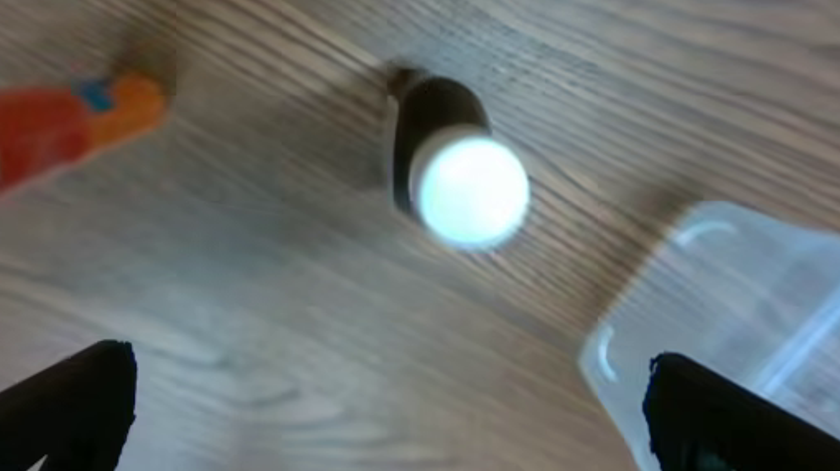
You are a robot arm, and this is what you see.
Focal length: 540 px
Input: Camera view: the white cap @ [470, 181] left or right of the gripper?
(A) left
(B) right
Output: B
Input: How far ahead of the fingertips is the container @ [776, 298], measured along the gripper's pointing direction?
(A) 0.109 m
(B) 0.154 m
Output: B
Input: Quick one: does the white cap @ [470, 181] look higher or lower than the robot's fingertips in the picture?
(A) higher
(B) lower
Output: A
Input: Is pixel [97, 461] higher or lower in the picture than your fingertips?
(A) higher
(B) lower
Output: B
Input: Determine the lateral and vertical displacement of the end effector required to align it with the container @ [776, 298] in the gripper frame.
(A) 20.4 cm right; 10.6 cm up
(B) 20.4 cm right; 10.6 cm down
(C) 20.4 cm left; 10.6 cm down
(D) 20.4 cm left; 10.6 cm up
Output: B
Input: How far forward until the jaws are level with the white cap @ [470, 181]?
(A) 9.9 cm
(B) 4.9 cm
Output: B
